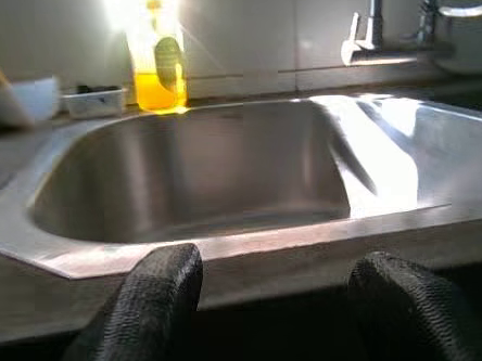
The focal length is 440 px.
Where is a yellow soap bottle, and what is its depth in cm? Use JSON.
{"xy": [154, 37], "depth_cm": 58.3}
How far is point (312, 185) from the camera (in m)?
0.69
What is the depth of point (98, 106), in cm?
58.5
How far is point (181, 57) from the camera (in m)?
0.61
